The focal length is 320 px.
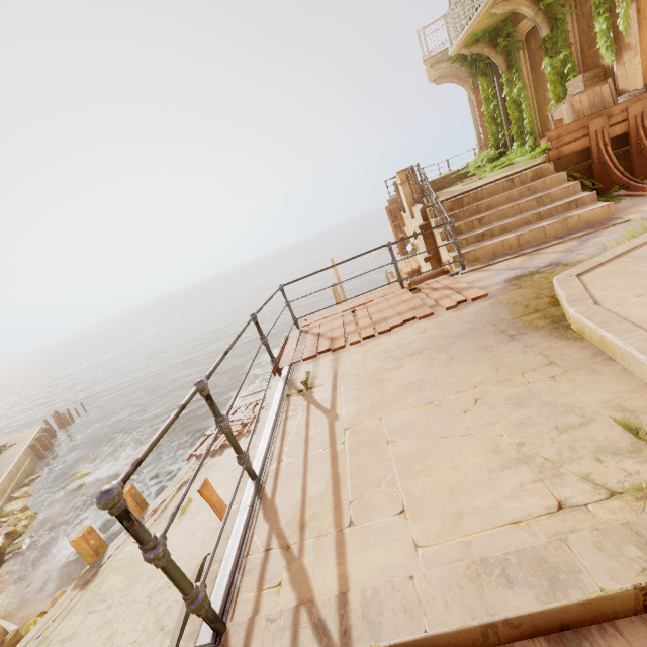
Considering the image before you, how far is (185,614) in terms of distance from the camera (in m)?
4.58

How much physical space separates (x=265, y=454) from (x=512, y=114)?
14.9 m

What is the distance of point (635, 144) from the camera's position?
685 centimetres

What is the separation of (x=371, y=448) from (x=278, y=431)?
114 centimetres

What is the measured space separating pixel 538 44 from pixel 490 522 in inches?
577

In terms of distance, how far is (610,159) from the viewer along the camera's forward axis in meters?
6.88

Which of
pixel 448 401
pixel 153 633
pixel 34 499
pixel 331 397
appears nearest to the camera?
pixel 448 401

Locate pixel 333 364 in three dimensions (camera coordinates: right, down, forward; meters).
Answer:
(0.13, 0.55, 4.36)

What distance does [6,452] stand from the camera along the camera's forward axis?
2411cm

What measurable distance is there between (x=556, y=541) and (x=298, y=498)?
1.55 metres

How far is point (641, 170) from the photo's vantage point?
6.98m

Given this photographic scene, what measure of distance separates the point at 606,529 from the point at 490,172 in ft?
46.2

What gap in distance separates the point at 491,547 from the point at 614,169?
27.9ft

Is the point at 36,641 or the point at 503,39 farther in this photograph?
the point at 503,39

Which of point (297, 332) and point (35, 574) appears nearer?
point (297, 332)

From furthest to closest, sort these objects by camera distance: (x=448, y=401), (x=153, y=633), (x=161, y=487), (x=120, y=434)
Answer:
1. (x=120, y=434)
2. (x=161, y=487)
3. (x=153, y=633)
4. (x=448, y=401)

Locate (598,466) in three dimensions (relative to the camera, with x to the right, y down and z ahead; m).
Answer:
(1.49, 0.78, 1.75)

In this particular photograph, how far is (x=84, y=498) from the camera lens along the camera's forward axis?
1708 cm

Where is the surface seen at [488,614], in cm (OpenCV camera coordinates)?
(69, 121, 135)

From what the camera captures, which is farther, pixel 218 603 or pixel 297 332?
pixel 297 332

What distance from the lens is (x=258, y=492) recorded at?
255 cm

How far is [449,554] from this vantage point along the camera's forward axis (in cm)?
163

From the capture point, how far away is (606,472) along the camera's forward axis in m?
1.71
